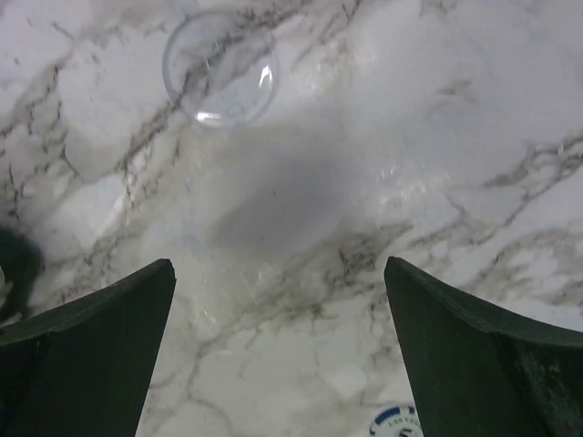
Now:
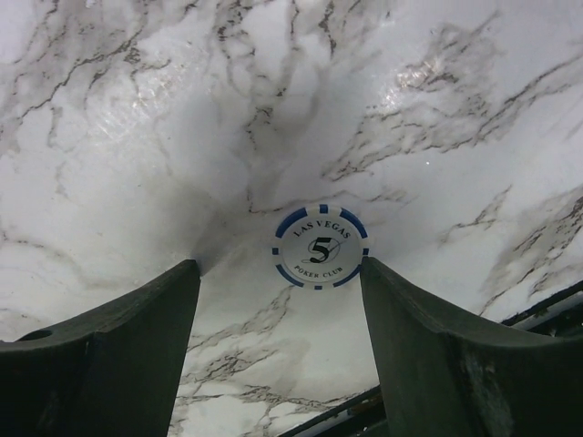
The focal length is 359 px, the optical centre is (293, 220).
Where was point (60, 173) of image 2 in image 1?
[246, 366]
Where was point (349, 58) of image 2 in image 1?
hidden
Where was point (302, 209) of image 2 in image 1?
[396, 408]
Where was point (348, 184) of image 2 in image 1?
hidden
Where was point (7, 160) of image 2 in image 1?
[215, 354]
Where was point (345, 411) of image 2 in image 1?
out of view
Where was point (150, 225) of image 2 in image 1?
[292, 405]
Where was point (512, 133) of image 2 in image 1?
hidden
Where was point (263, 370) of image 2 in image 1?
out of view
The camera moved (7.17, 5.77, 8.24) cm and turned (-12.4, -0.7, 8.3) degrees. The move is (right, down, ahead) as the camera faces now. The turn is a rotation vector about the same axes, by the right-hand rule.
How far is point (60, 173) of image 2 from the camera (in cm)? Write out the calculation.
In image 1: (246, 366)
Lens distortion: small
Corrected for the turn = (246, 366) rotated by (12.4, 0.7, -8.3) degrees = (268, 286)
Parallax in x = 268 - 60 = 208 px
Pixels from centre = 268 - 293 = -25 px
Depth = (focal length * move right - pixels from centre * move ahead) / parallax = (359 * 7.17 - (-25) * 8.24) / 208 = (2574.03 - (-206)) / 208 = 2780.03 / 208 = 13.4 cm
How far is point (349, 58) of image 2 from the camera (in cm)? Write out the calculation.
In image 1: hidden, so can't triangulate
Depth by eye ~ 11.8 cm
